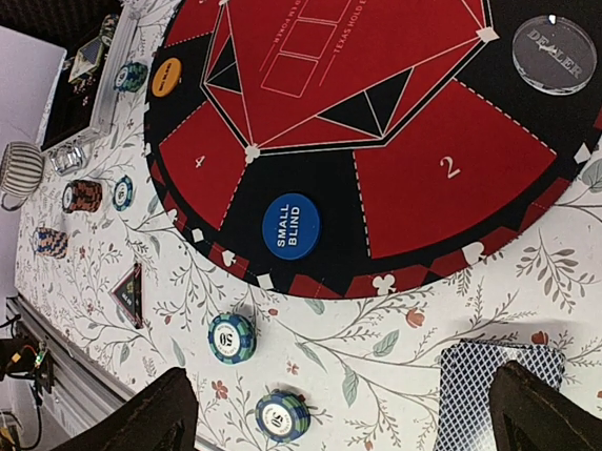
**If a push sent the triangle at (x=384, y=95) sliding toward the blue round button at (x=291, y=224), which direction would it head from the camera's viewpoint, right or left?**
left

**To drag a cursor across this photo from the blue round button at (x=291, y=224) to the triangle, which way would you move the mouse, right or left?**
right

